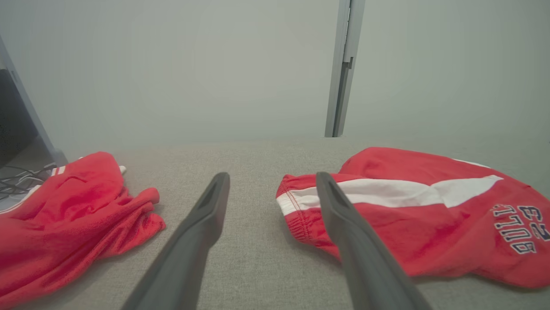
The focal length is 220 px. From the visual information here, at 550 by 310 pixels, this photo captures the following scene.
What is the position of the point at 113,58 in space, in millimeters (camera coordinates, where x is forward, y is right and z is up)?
(620, -461, 277)

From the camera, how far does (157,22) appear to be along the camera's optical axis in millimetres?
588

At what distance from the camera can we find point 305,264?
7.84 inches

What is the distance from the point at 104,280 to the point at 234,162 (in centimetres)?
22.6

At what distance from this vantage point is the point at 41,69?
0.615 metres

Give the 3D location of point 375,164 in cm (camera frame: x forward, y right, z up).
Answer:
(25.8, 12.0, -1.1)

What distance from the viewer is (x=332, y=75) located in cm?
68.7

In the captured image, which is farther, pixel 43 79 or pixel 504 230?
pixel 43 79

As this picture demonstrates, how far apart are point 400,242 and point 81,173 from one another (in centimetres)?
38.4

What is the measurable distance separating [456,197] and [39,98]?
3.442ft

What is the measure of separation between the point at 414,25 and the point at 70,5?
0.950 meters

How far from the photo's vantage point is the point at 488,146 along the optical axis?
424mm

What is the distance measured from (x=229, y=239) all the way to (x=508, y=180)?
0.337 meters

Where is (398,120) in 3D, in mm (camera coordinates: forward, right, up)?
(770, 442, 125)

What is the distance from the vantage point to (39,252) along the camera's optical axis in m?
0.162

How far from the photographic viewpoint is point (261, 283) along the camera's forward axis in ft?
0.609

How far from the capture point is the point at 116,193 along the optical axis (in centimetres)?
25.9

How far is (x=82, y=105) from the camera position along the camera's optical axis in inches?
26.55

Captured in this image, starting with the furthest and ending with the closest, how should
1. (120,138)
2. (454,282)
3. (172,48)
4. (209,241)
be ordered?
1. (120,138)
2. (172,48)
3. (454,282)
4. (209,241)

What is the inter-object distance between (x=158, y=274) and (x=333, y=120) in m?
0.757

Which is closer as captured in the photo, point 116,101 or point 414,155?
point 414,155

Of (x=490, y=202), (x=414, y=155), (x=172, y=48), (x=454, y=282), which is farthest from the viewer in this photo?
(x=172, y=48)

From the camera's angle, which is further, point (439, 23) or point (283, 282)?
point (439, 23)
